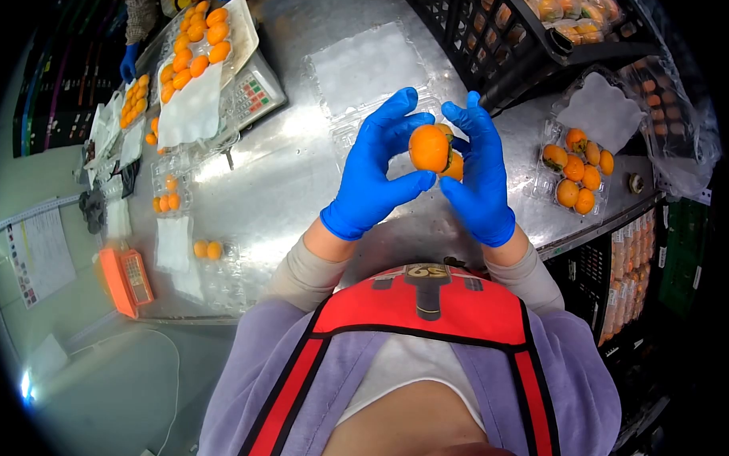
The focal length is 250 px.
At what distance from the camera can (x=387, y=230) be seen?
47.8 cm

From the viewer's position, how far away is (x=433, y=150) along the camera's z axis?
8.52 inches

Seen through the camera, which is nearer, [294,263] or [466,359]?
[466,359]

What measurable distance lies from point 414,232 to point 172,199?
24.97 inches

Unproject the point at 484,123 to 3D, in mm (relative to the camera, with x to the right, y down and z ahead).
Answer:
(109, -93, 188)

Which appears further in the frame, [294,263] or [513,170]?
[513,170]

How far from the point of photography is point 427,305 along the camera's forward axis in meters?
0.229

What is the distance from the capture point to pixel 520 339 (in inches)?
7.28

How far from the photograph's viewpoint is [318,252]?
0.286 metres

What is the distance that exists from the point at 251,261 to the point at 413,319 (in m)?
0.459

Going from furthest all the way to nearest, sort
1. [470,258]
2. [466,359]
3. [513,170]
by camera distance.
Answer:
[470,258]
[513,170]
[466,359]

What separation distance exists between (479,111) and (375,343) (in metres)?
0.225

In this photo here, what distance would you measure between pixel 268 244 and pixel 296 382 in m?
0.401

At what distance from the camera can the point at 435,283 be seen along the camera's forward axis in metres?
0.269

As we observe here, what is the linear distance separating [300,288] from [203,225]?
42.3 centimetres

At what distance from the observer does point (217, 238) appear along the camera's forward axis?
548 millimetres

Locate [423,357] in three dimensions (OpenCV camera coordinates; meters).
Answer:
(0.054, 0.116, 0.195)

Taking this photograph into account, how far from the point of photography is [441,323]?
0.209m

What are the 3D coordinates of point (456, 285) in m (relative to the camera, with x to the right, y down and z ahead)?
(0.104, 0.064, 0.258)

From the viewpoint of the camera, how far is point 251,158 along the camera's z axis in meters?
0.495

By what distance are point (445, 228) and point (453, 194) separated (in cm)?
23.3

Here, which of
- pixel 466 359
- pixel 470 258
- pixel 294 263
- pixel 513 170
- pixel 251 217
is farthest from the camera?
pixel 251 217
